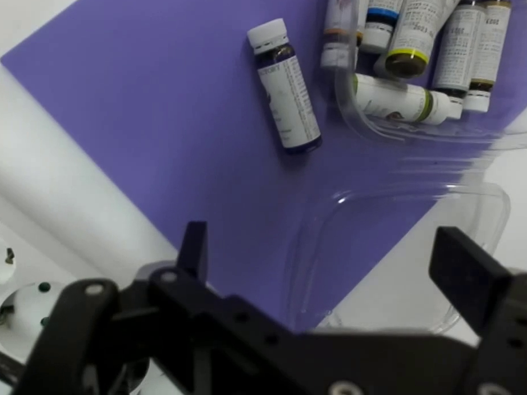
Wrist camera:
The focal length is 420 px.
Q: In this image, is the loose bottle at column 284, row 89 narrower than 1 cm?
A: No.
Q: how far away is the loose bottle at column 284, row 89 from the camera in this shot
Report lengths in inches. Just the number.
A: 9.4
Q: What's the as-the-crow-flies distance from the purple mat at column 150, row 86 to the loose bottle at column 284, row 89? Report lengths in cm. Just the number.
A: 7.6
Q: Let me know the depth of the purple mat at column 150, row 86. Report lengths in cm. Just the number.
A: 23.4
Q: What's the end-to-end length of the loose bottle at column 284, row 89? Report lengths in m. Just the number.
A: 0.076
